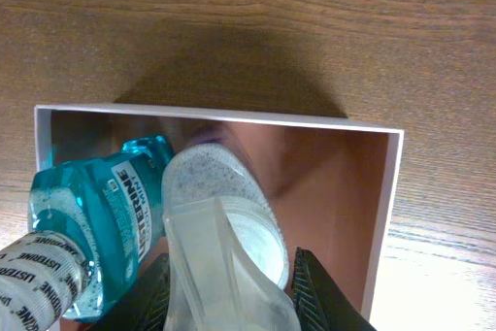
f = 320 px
Q: Left of the end effector or right of it, where's the mouthwash bottle?
A: Left.
Q: Robot, how far up or down in your own frame do you need to shift to line up with the mouthwash bottle?
A: 0.6 inches down.
